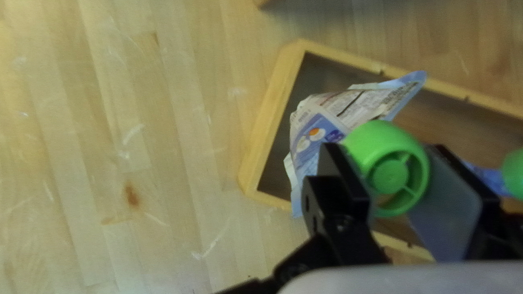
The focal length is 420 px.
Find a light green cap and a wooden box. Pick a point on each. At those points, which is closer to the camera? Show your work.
Light green cap: pixel (387, 153), depth ≈ 14.4 cm
Wooden box: pixel (454, 117), depth ≈ 38.6 cm
Compare the depths: 14.4 < 38.6
Closer: light green cap
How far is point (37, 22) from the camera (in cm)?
34.3
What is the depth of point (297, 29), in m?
0.363
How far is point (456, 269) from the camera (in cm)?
8.0
